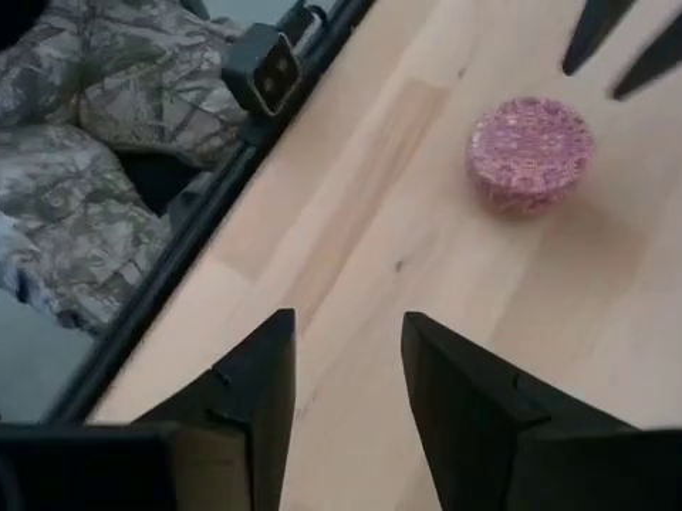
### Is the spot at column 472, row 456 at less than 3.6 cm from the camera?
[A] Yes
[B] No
B

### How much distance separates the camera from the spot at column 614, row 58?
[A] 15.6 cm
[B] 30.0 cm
B

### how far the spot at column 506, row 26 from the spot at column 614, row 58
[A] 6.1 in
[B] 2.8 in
B

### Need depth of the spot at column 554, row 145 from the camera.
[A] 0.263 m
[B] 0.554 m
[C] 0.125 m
A

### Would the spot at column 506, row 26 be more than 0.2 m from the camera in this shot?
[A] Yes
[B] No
A

